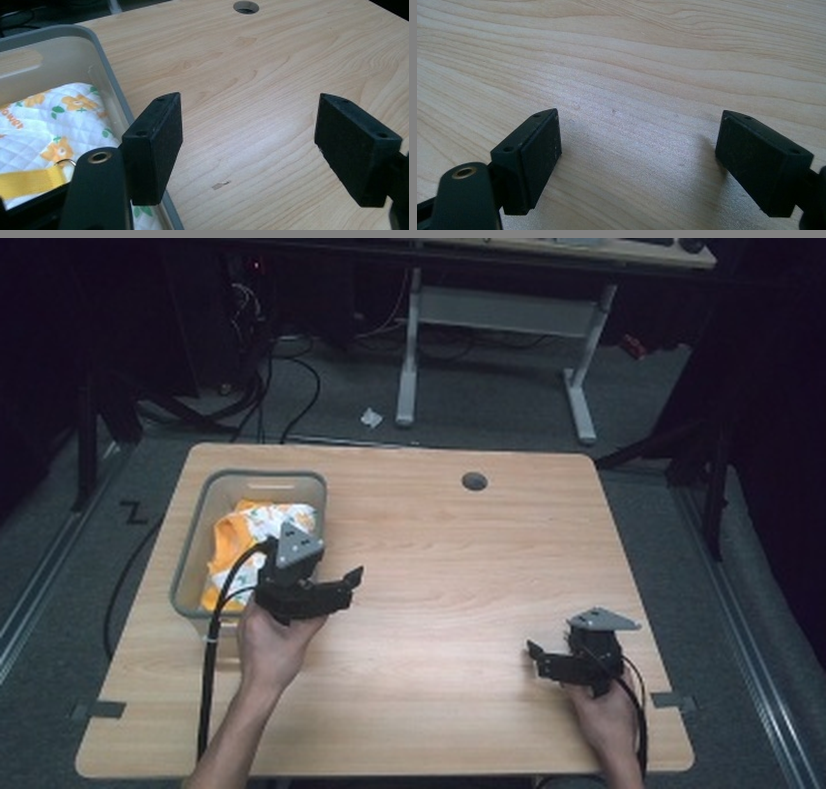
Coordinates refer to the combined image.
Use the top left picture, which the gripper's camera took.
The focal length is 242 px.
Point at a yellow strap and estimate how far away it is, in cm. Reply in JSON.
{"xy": [23, 181], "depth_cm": 18.9}
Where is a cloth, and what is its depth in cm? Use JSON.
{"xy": [52, 124], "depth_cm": 22.8}
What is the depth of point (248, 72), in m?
0.339
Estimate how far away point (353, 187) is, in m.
0.078
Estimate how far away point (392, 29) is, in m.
0.434
